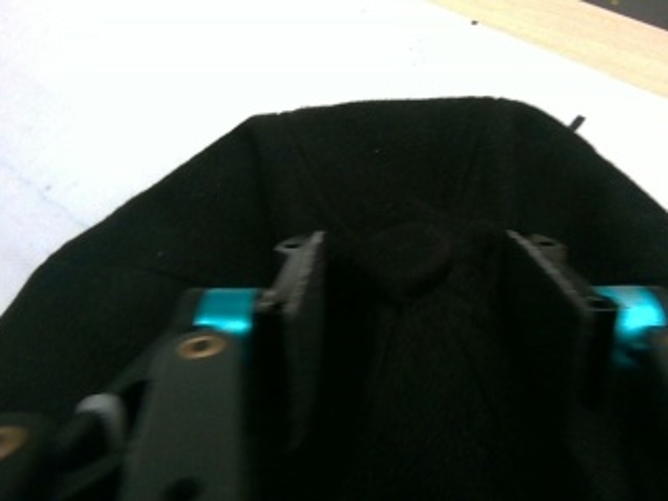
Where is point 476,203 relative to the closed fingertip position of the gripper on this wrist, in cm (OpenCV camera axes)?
(2.7, -2.3, 2.6)

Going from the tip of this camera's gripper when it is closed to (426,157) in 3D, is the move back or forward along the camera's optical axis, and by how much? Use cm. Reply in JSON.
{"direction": "forward", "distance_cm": 3.5}

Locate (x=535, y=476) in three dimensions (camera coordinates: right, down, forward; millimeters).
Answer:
(39, 44, 85)

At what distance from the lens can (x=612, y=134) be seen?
0.18 metres

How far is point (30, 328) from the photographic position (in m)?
0.10

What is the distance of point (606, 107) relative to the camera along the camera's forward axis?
7.19 inches

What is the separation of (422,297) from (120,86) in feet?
0.62

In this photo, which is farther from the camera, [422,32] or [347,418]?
[422,32]

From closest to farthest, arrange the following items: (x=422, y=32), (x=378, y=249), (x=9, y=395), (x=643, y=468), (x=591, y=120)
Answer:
(x=643, y=468) → (x=9, y=395) → (x=378, y=249) → (x=591, y=120) → (x=422, y=32)

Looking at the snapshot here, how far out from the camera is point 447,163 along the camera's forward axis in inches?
5.67

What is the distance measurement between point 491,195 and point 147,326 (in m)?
0.10

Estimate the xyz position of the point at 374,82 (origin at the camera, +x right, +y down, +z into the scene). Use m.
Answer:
(0.019, -0.076, 0.205)

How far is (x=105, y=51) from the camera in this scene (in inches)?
9.32

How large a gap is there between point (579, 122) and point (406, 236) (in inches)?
4.27

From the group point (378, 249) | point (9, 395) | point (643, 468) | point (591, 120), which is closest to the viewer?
point (643, 468)

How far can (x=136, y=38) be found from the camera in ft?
0.78

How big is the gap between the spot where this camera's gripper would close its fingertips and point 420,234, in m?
0.02

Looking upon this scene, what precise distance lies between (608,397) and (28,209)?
21.6 cm

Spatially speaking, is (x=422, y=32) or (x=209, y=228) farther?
(x=422, y=32)

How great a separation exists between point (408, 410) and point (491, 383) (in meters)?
0.02

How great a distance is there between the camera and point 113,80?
226 millimetres

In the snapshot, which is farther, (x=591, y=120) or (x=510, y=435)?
(x=591, y=120)

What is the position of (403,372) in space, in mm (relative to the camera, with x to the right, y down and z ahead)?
(16, 27, 100)

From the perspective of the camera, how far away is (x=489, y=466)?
8.6 centimetres

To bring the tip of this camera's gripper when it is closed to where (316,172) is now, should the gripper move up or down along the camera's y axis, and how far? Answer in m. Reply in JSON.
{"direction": "up", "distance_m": 0.033}

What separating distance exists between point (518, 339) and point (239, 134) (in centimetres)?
10.7

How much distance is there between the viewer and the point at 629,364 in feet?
0.23
